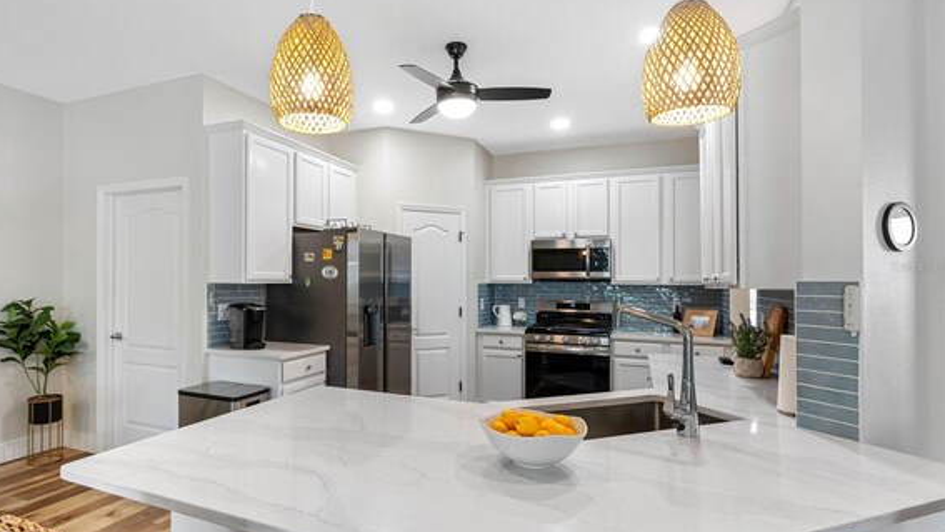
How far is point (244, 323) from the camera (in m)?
3.561
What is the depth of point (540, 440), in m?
1.236
